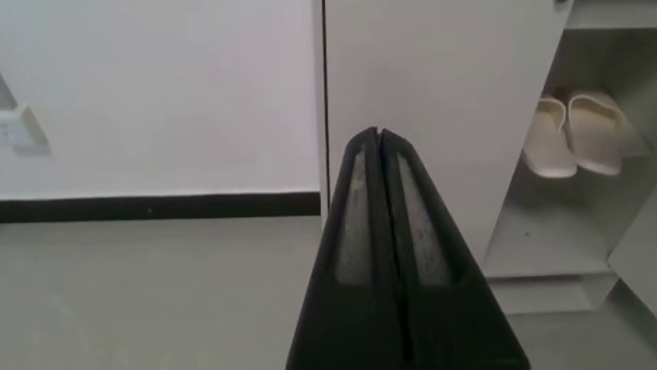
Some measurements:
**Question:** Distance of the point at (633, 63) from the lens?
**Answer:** 64 centimeters

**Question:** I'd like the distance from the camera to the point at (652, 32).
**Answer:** 60 centimeters

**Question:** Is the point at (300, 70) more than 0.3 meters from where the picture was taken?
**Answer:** yes

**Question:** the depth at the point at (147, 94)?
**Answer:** 76 centimeters

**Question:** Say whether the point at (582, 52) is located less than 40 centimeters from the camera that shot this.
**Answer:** no

